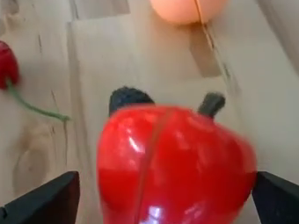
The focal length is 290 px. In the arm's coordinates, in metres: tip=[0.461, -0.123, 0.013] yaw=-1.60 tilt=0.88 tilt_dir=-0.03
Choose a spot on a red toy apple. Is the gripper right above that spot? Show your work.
Red toy apple: pixel (171, 192)
Going straight down, the gripper lands at: (173, 186)
Gap right in the image ≈ -0.003 m
Gap up in the image ≈ -0.011 m
Image right, in the arm's axes = (cos(yaw), sin(yaw)) = (cos(-1.60), sin(-1.60)) = (-0.029, -1.000)
Image up, in the arm's axes = (-sin(yaw), cos(yaw)) = (1.000, -0.029)
Move = gap right × image right + gap up × image up = -0.003 × (-0.029, -1.000) + (-0.011) × (1.000, -0.029) = (-0.011, 0.003) m
Goal = tip + move = (0.461, -0.123) + (-0.011, 0.003) = (0.450, -0.120) m
Length of the move = √((-0.011)² + 0.003²) = 0.011 m
Lined up (within 0.02 m)? 0.011 < 0.02, so yes
